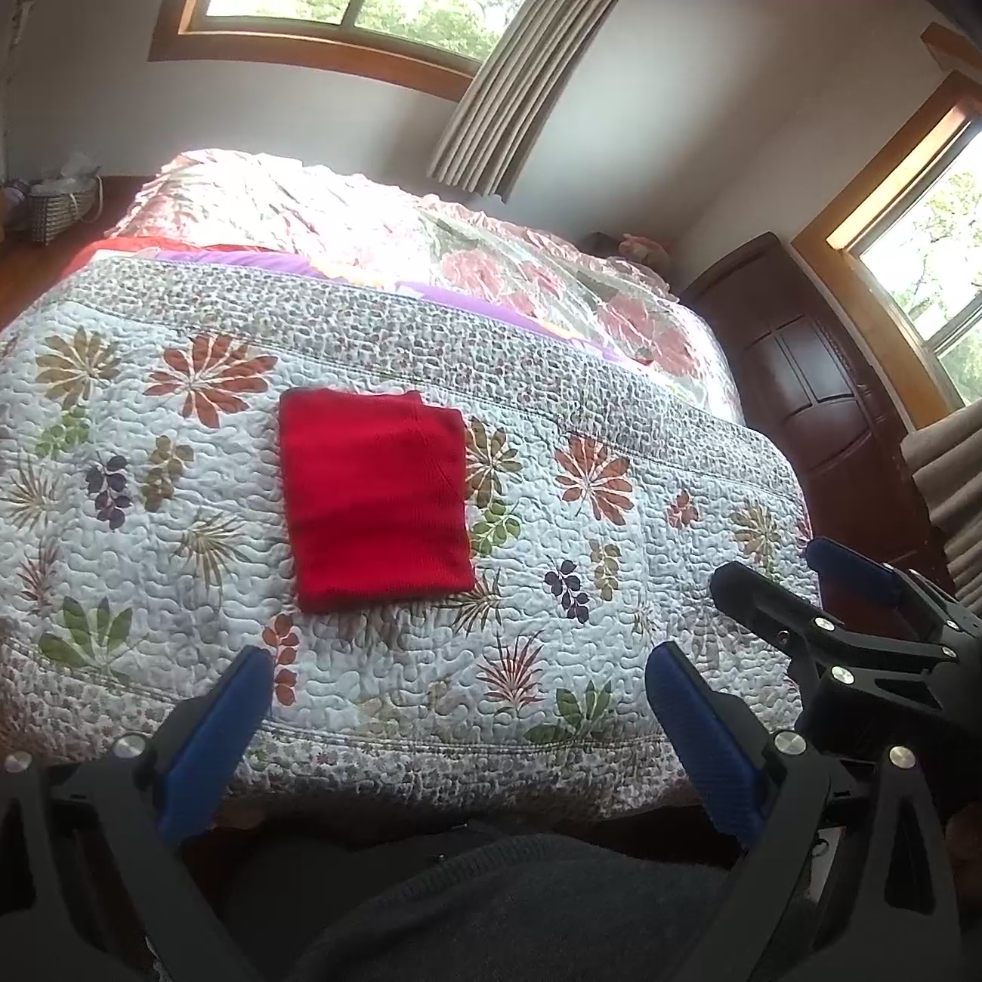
Width across the red folded garment, please. Tell me briefly.
Answer: Something like 23.0 cm.
Work out how far the floral quilt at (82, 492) is from the camera's viewpoint. Tell me briefly.
Answer: Maybe 41.3 cm.
Compute the depth of the red folded garment in camera coordinates. Tell me briefly.
Answer: The camera is 54.1 cm from the red folded garment.
